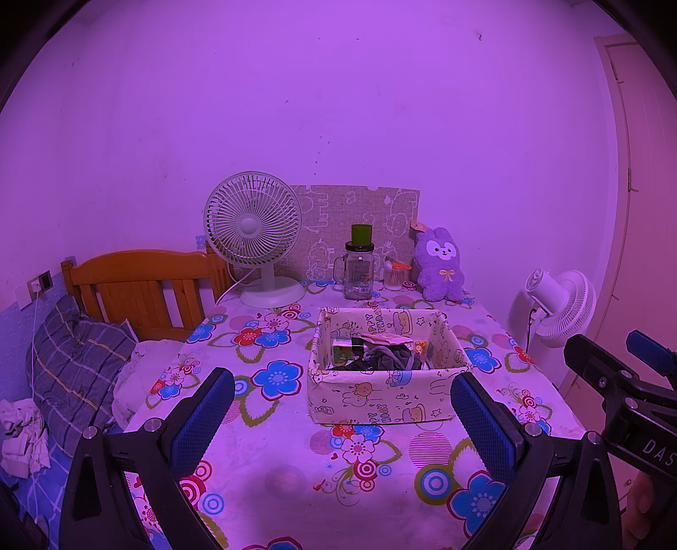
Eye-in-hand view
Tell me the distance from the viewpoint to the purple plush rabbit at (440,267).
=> 25.8 in
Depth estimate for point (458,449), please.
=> 10.5 in
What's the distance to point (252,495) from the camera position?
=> 8.3 in
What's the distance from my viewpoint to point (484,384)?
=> 14.6 in
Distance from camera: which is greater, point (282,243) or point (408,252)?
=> point (408,252)
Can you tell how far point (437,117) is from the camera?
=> 23.5 in
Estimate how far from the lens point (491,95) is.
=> 21.6 in
